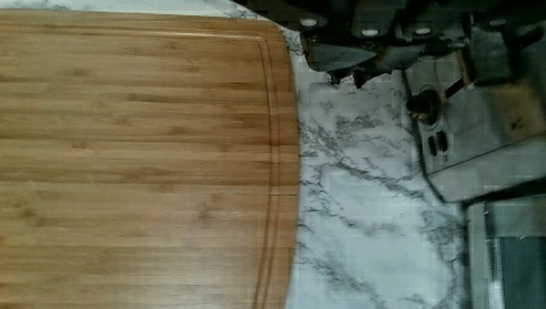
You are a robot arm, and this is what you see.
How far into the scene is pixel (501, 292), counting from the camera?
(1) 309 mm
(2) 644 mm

1

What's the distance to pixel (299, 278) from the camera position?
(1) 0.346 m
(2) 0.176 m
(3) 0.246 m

1

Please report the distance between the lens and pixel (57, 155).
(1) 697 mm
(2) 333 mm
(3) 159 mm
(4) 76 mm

2

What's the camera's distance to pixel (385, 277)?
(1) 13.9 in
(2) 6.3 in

1

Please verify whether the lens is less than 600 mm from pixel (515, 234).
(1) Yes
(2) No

1

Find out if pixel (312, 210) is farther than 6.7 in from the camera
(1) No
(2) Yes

2

